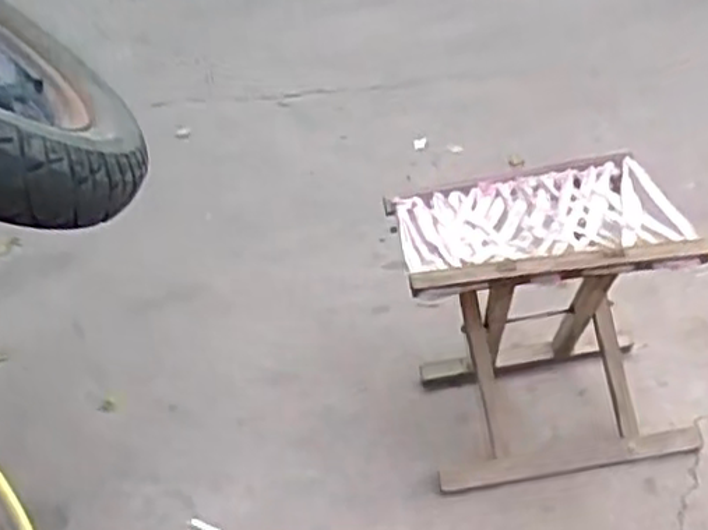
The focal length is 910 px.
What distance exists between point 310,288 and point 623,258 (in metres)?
0.737

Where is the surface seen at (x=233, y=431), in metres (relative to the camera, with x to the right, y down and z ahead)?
(-0.163, 0.227, 1.237)

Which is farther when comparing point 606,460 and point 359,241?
point 359,241

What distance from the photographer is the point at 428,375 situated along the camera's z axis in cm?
130.1

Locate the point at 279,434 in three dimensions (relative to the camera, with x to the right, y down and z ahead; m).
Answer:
(-0.099, 0.228, 1.223)

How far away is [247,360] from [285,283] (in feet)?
1.003

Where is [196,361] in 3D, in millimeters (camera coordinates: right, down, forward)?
(-240, 148, 1383)

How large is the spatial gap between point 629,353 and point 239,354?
0.574 meters

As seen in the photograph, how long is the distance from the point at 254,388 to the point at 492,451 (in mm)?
353

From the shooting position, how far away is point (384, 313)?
148.0cm

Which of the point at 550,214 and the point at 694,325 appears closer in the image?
the point at 550,214

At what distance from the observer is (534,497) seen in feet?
3.514

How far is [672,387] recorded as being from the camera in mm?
1188

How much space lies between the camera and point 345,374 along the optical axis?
1301 mm

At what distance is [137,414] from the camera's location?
51.02 inches

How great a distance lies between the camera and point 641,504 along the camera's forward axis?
1.054 meters

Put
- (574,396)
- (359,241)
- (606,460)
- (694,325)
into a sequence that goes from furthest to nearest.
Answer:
1. (359,241)
2. (694,325)
3. (574,396)
4. (606,460)

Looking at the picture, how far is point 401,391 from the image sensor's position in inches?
50.43

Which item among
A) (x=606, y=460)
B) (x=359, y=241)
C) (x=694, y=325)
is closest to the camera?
(x=606, y=460)

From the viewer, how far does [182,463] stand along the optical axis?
1.197 metres

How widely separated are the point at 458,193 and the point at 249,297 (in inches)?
24.10

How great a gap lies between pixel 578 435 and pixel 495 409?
0.112 metres

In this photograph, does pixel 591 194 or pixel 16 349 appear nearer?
pixel 591 194
